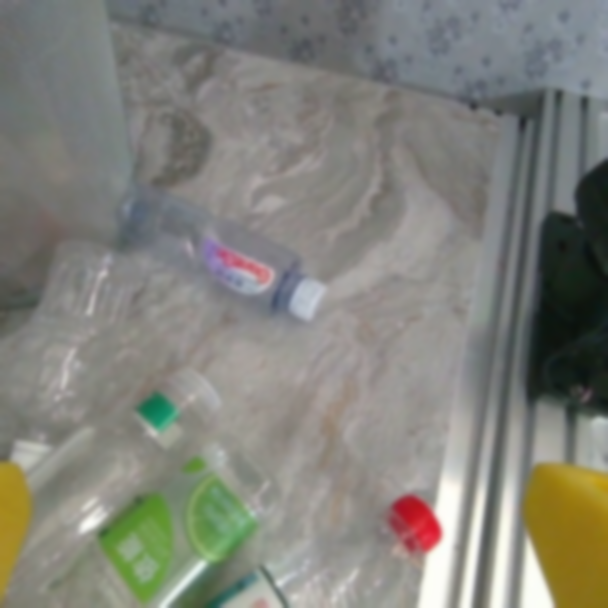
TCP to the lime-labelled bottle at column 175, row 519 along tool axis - 13 centimeters
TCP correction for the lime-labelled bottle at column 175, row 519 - left 5 centimeters, down 16 centimeters
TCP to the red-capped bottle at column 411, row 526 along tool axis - 14 centimeters
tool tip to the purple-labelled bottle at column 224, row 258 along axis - 29 centimeters
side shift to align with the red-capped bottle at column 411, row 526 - right 8 centimeters
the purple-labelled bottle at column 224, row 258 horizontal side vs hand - left
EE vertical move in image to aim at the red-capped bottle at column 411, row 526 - down
